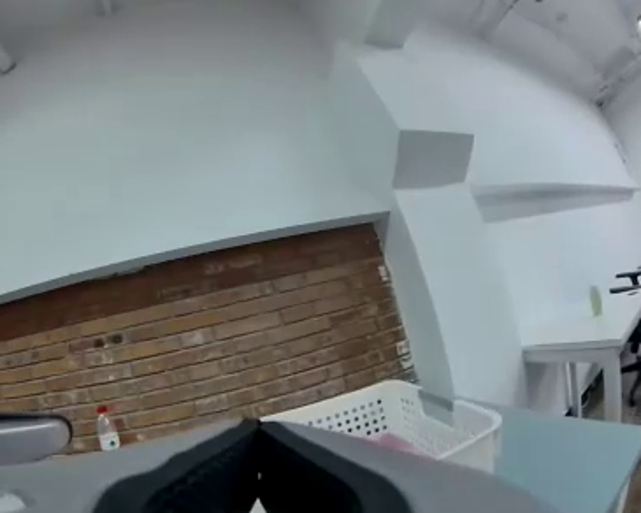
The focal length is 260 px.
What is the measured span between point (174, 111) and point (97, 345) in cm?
94.4

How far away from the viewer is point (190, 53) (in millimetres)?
1020

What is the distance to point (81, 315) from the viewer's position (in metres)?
0.68

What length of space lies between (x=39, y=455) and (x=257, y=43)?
163.6cm

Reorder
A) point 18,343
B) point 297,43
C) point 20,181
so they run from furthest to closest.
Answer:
point 297,43 > point 20,181 > point 18,343

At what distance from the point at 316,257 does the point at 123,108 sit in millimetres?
1002

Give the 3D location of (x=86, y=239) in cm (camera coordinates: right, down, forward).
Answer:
(-73.9, -7.6, 64.7)

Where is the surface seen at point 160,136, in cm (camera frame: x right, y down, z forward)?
(-56.8, -47.1, 84.0)

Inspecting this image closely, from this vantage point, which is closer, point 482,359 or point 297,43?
point 482,359

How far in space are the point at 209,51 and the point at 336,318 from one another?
4.414 feet

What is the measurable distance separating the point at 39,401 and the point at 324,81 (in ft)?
5.94

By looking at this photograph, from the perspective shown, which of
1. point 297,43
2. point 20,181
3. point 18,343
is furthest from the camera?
point 297,43

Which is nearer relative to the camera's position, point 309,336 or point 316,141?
point 309,336

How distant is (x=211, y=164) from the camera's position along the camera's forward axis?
866mm

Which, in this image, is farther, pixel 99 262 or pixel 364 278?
pixel 364 278

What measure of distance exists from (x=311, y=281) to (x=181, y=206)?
53.6cm

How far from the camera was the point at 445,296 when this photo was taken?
93.4cm

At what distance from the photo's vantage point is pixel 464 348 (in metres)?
0.90

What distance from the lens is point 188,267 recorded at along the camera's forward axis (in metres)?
0.86

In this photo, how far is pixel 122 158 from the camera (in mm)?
766

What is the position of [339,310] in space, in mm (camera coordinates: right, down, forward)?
(76, 200, 1000)

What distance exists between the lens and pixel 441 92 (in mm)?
1067

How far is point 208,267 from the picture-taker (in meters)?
0.89
